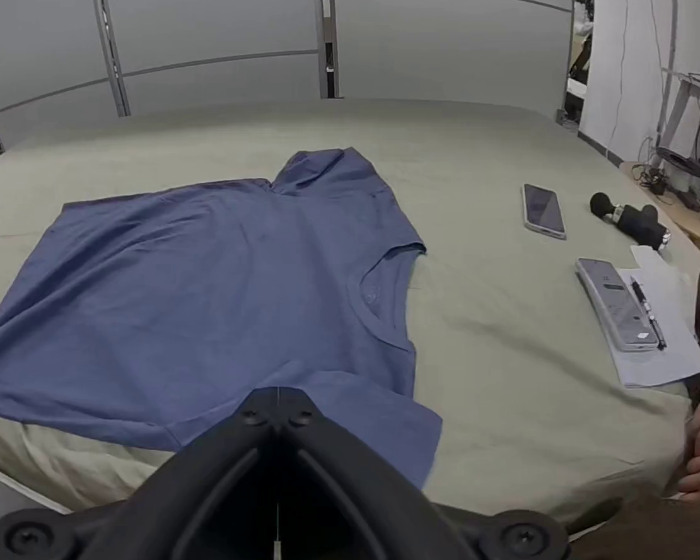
1. Please report the distance between the lens and pixel (395, 531). Answer in centimeters. Answer in JSON.
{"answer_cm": 5.8}
2. What is the depth value of pixel (562, 116) in centimeters? Answer in JSON.
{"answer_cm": 157.7}
3. Is pixel (417, 87) more distant from the camera than 300 centimetres? Answer in JSON.
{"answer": false}
4. does pixel (247, 419) sit closer to the lens than pixel (215, 199) does
Answer in JSON.
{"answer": true}
5. Pixel (417, 87) from pixel (395, 531), distance in centimeters? Answer in JSON.
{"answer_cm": 168.4}
6. Distance of pixel (116, 462) from the lens in centimeters? Answer in JSON.
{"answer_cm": 25.3}
7. What's the depth to pixel (579, 110) in centimeters? Answer in JSON.
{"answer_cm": 269.6}
8. Estimate the distance that separates pixel (116, 462) and pixel (579, 110). Answer in centimeters. Answer in JSON.
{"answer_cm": 380.7}
